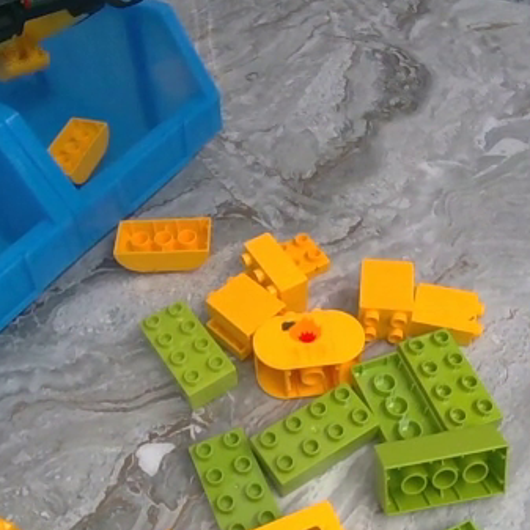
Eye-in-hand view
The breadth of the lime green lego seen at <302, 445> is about 3.3 centimetres.
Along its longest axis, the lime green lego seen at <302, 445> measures 6.5 centimetres.
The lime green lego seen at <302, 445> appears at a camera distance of 32.3 centimetres.
